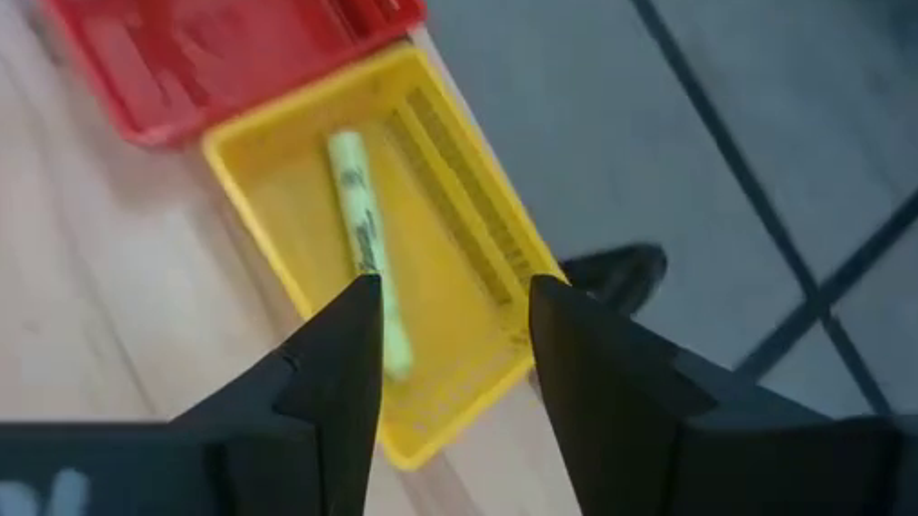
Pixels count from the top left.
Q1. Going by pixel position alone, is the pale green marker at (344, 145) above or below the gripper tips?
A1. In the image, the pale green marker at (344, 145) is above the gripper tips.

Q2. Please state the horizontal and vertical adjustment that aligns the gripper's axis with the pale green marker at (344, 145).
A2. Move 3.9 cm to the left and 2.5 cm down.

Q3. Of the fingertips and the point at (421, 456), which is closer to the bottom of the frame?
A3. The point at (421, 456) is nearer the bottom of the frame than the fingertips.

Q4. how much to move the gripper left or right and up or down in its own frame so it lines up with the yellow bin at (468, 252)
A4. The alignment correction needed for the yellow bin at (468, 252) in the gripper's frame is 2.4 cm to the right and 8.1 cm down.

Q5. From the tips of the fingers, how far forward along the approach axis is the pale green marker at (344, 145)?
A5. Still 18.7 cm.

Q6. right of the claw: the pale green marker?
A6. no

